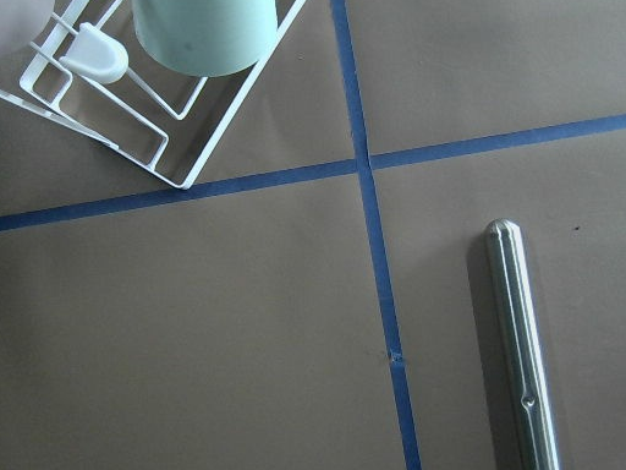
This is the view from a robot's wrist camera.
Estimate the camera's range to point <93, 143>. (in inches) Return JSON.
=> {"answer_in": 15.7}
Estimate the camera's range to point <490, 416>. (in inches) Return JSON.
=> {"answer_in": 14.9}
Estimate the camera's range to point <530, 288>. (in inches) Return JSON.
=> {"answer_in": 14.9}
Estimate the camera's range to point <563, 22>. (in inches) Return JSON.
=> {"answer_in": 15.0}
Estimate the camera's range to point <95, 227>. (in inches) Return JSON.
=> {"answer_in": 15.7}
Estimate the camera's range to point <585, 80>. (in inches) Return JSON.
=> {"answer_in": 15.0}
